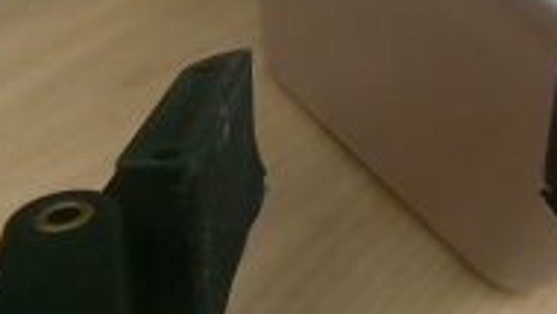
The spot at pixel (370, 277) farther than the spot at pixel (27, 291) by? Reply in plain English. Looks like 161 millimeters.
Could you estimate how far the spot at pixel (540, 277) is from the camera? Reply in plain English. 203 millimeters, roughly.
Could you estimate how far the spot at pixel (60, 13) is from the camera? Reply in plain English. That's 289 millimeters.
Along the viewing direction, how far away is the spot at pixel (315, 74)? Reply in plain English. The camera is 228 millimeters from the spot at pixel (315, 74).
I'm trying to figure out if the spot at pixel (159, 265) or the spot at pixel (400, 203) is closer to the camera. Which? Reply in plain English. The spot at pixel (159, 265) is in front.
